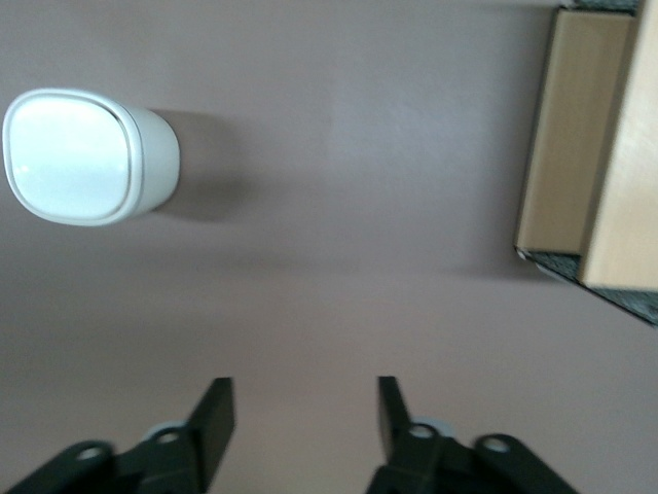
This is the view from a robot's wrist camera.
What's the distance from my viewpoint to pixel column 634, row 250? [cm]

about 37.8 centimeters

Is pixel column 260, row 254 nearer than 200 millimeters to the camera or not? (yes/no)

no

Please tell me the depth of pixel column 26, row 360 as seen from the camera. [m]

about 0.581 meters

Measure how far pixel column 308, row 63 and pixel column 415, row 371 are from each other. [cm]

about 45.0 centimeters

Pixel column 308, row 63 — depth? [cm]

about 48.9 centimeters

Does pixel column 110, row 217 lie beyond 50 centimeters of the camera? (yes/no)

no

